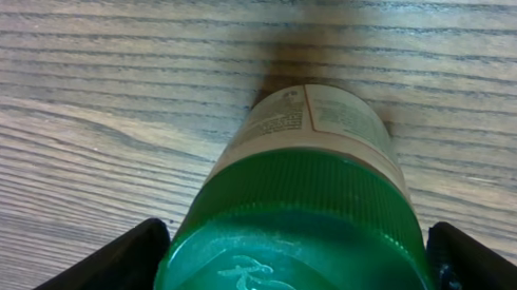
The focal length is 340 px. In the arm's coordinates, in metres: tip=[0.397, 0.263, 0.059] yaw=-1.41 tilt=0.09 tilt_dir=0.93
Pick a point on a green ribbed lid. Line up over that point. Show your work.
Green ribbed lid: at (300, 240)
Going straight down, the gripper lands at: (310, 140)
Offset right in the picture ≈ 0.002 m
Offset up in the picture ≈ 0.019 m, after correcting for the viewing angle (in raw pixels, the point is below the landing spot)
Picture right, in the arm's axes = (cos(yaw), sin(yaw)) = (cos(-1.41), sin(-1.41)) = (0.160, -0.987)
Picture up, in the arm's axes = (-sin(yaw), cos(yaw)) = (0.987, 0.160)
Move = offset right × picture right + offset up × picture up = 0.002 × (0.160, -0.987) + 0.019 × (0.987, 0.160) = (0.019, 0.001) m
Goal = tip + move = (0.397, 0.263) + (0.019, 0.001) = (0.416, 0.264) m
Length of the move = √(0.019² + 0.001²) = 0.019 m
Lined up to begin with (within 0.02 m)? 0.019 < 0.02, so yes
